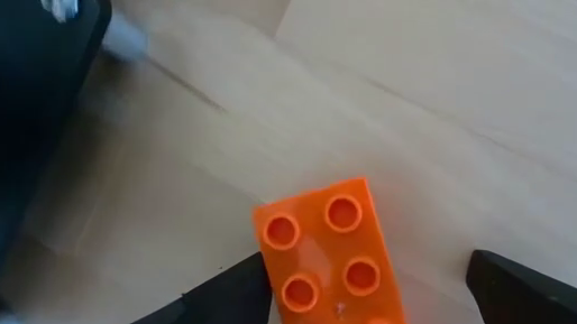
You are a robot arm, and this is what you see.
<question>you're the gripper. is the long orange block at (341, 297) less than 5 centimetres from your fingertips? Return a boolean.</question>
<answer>true</answer>
